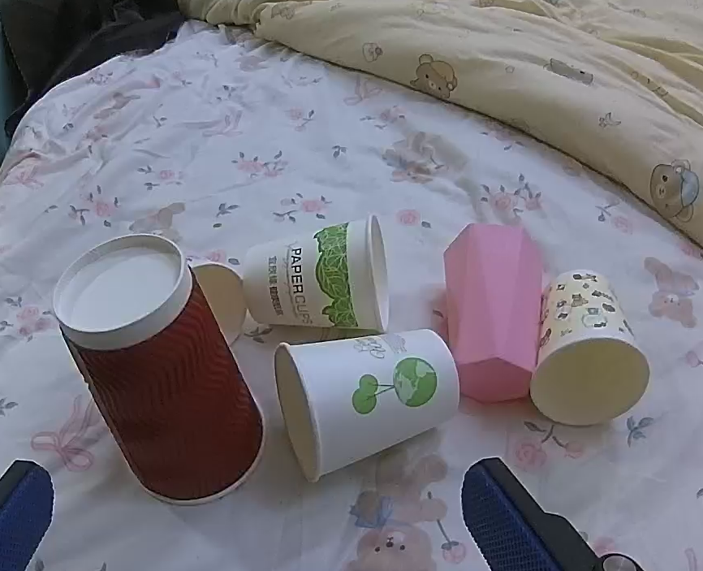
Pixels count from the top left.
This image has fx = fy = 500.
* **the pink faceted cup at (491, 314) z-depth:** 27 centimeters
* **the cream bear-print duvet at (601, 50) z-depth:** 51 centimeters
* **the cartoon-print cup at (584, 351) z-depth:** 24 centimeters
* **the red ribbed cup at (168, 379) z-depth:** 19 centimeters
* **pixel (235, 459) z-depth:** 24 centimeters
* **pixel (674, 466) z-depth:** 24 centimeters
